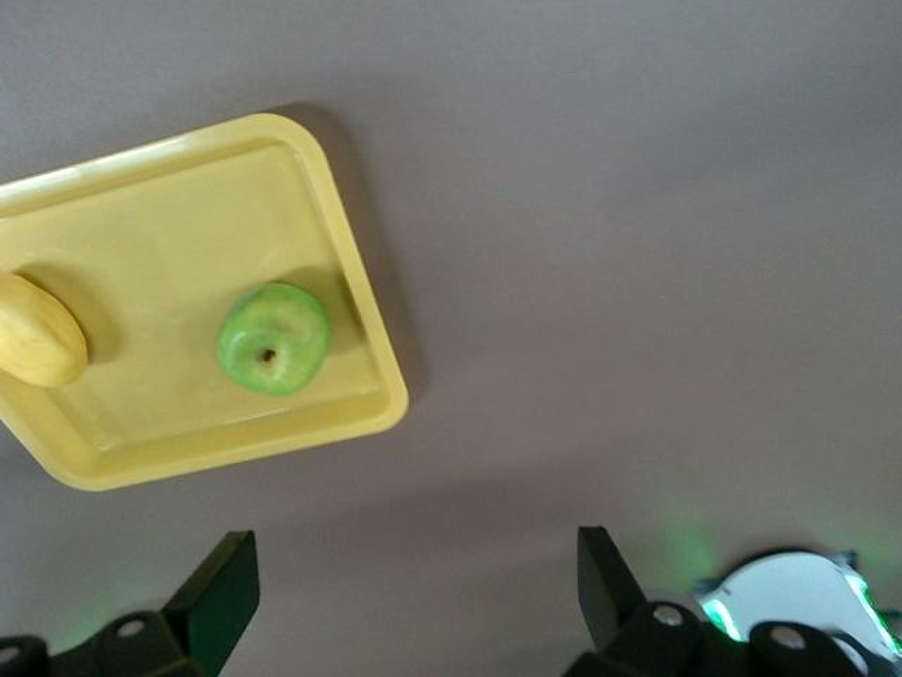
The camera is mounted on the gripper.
Operator: In a mirrored, selfie-style preview of this shot, which way from the potato is the apple: left or right? Format: JSON
Robot: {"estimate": "left"}
Operator: In the camera image, the potato is absent from which side of the apple: left or right? Format: JSON
Robot: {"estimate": "right"}
